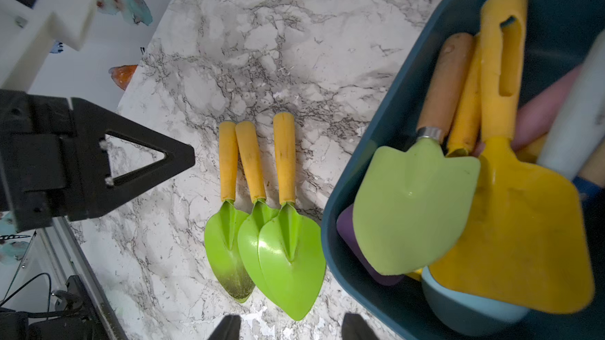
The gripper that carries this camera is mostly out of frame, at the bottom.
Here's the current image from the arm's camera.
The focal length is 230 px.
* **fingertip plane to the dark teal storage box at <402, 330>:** 3 centimetres
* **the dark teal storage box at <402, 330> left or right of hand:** Right
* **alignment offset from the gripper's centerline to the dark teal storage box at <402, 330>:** Right 7 centimetres and down 5 centimetres
